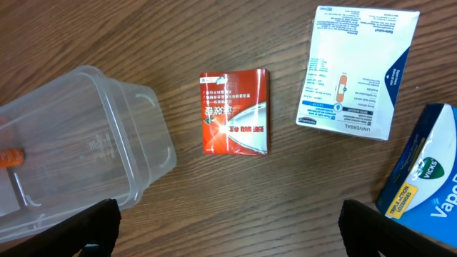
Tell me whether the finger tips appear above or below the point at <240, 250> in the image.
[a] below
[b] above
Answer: b
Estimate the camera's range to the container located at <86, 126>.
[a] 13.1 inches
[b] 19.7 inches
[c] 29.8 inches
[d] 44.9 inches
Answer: a
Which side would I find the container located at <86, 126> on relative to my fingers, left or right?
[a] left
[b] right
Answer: a
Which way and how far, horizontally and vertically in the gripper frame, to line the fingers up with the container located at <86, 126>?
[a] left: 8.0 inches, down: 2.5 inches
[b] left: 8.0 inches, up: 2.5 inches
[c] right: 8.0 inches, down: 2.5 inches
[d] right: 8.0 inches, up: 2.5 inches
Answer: a
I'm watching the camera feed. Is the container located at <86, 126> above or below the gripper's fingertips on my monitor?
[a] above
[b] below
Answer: a
